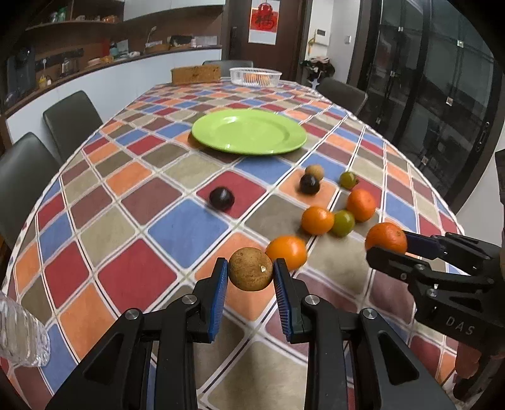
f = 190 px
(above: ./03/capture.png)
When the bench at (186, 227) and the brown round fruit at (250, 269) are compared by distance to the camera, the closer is the brown round fruit.
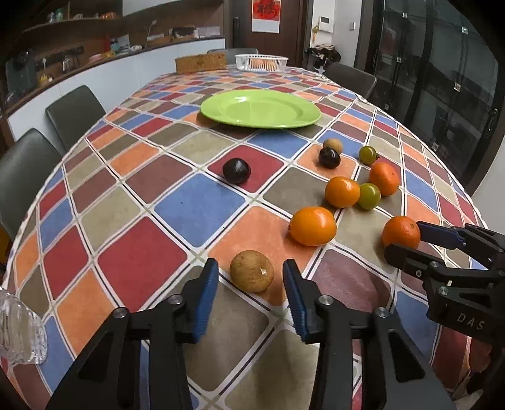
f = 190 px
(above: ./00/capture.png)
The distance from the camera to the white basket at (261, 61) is 67.5 centimeters.
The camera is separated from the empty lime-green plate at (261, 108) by 33.9 centimeters.
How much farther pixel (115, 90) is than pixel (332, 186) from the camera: 84.1 centimeters.
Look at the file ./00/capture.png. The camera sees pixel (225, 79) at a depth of 56.7 centimeters.
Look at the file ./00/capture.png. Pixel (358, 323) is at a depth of 6.4 centimeters.
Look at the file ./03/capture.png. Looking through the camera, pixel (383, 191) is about 28.2 centimeters away.
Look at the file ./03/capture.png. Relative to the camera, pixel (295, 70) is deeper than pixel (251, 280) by 179.8 centimeters.
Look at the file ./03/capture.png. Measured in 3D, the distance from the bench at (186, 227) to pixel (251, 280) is 12.0 centimeters.
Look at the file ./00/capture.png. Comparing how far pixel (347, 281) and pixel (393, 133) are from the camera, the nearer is pixel (347, 281).
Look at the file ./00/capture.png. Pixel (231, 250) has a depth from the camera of 15.0 centimeters.
